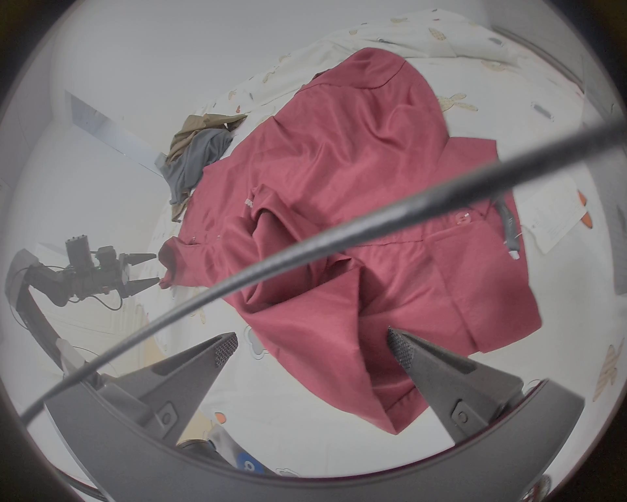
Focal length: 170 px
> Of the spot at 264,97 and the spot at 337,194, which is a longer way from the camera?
the spot at 264,97
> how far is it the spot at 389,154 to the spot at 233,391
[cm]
about 34.2 cm
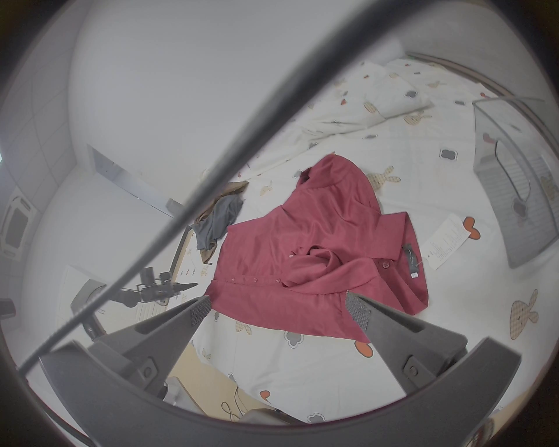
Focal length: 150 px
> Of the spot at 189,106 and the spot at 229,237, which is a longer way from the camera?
the spot at 189,106
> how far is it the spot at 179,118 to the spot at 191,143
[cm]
about 25.5 cm
